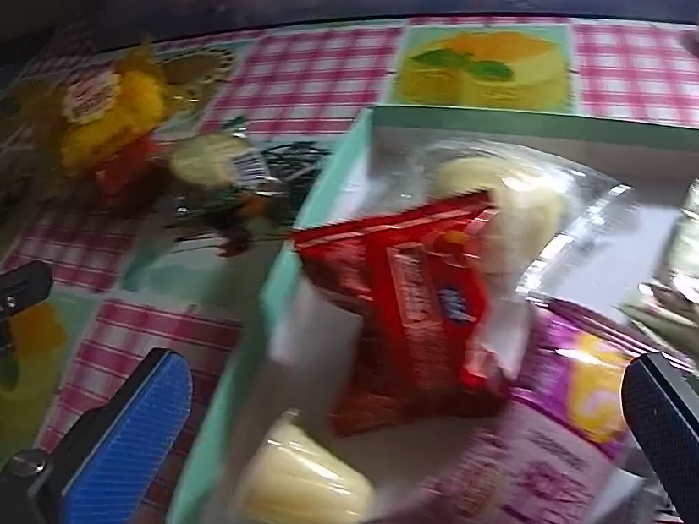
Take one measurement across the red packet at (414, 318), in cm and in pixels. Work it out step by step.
Real span: about 7.4 cm
Edges: (392, 214), (434, 414)
Span in pixels = sqrt((434 - 392)^2 + (414 - 214)^2) = 204 px
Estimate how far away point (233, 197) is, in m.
0.264
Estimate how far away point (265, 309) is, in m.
0.201
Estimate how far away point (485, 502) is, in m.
0.128
